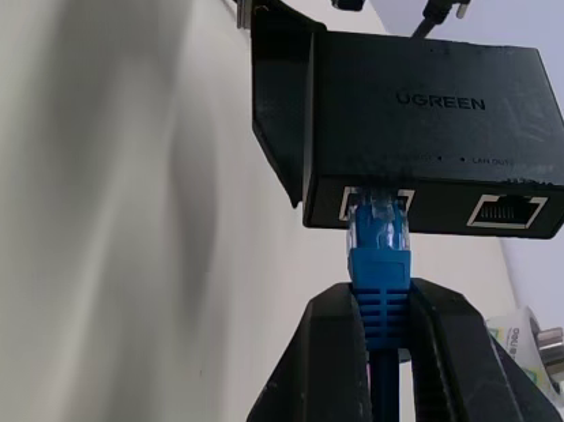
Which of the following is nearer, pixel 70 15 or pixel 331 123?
pixel 331 123

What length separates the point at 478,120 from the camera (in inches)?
4.43

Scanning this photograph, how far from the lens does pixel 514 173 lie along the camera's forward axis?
10.5 cm

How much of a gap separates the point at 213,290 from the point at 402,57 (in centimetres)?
11.2

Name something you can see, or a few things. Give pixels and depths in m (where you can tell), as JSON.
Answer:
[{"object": "thin bright-blue Ethernet cable", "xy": [382, 281]}, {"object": "small flat matte-black box", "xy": [433, 120], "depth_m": 0.112}]

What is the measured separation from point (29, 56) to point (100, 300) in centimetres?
7.9

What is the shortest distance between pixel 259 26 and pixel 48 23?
0.070 m

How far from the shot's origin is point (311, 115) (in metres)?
0.112

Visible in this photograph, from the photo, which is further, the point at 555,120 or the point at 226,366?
the point at 226,366

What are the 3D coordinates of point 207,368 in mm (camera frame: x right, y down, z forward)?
(-25, 52, 178)

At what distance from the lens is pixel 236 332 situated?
198mm

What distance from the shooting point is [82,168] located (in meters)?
0.171

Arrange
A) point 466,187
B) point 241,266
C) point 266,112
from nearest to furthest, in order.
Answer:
1. point 466,187
2. point 266,112
3. point 241,266

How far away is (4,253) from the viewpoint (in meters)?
0.138

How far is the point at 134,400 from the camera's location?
0.149m

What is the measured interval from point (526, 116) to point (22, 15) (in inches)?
6.06

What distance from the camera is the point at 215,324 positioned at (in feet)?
0.625

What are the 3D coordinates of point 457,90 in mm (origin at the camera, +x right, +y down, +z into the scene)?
(38, -26, 117)
